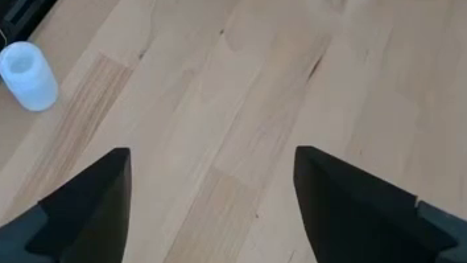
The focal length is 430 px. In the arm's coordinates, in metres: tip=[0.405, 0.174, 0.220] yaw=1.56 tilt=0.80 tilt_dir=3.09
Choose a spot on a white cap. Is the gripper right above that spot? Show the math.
White cap: pixel (25, 70)
Where the gripper would land: (181, 250)
Offset right in the image ≈ -0.117 m
Offset up in the image ≈ 0.117 m
Image right, in the arm's axes = (cos(yaw), sin(yaw)) = (cos(1.56), sin(1.56)) = (0.011, 1.000)
Image up, in the arm's axes = (-sin(yaw), cos(yaw)) = (-1.000, 0.011)
Move = offset right × image right + offset up × image up = -0.117 × (0.011, 1.000) + 0.117 × (-1.000, 0.011) = (-0.118, -0.116) m
Target = tip + move = (0.405, 0.174) + (-0.118, -0.116) = (0.287, 0.058) m
Length of the move = √((-0.118)² + (-0.116)²) = 0.165 m
Lined up (within 0.02 m)? 0.165 ≥ 0.02, so no
